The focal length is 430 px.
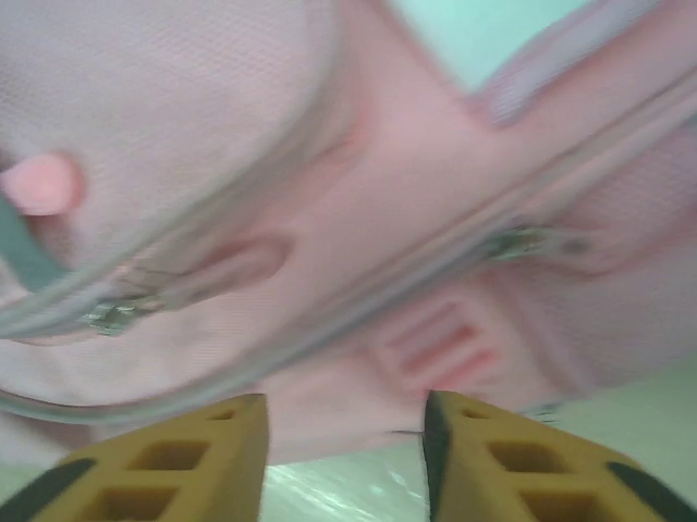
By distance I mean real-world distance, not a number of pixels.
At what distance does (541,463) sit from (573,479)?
12mm

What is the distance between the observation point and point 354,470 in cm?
18.0

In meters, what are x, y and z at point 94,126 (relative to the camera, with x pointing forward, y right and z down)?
(0.116, -0.069, -0.036)

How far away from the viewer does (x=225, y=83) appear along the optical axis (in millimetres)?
109

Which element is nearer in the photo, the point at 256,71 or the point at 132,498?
the point at 132,498

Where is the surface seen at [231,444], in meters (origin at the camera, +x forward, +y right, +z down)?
(0.069, -0.018, 0.030)

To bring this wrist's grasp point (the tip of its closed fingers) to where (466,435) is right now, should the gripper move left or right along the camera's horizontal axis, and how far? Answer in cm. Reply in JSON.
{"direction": "right", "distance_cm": 1.9}

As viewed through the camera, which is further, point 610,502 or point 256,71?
point 256,71

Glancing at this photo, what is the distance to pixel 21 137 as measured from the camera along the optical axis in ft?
0.40

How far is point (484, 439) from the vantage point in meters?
0.07

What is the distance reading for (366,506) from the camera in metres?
0.18

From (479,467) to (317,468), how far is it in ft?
0.45

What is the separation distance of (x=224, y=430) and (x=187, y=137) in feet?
0.24

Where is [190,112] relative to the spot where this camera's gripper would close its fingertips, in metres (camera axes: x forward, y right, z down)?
(0.017, -0.041, -0.072)

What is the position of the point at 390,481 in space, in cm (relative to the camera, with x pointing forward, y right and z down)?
(17.7, 1.8, 9.3)

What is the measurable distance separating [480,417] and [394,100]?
8.1 cm

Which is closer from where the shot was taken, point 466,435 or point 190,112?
point 466,435

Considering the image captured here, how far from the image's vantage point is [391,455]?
0.18 meters

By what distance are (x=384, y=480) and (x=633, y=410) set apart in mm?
101

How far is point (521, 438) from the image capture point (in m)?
0.07

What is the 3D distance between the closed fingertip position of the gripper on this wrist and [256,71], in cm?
8.6

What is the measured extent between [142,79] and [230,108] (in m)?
0.03

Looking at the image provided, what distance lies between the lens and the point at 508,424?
75 mm

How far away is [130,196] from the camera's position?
114mm
